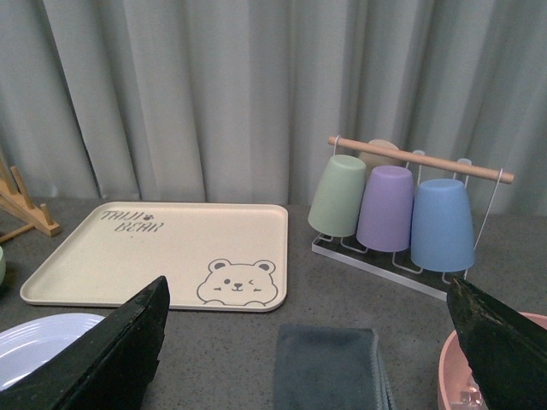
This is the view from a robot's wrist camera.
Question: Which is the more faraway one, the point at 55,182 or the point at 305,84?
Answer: the point at 55,182

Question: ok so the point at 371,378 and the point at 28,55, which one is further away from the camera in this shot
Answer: the point at 28,55

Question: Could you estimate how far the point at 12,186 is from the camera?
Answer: 64.3 cm

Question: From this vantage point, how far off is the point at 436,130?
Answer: 63.9 cm

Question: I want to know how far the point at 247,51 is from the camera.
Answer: 55.7 cm

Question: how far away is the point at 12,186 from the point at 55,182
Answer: 8.7 cm

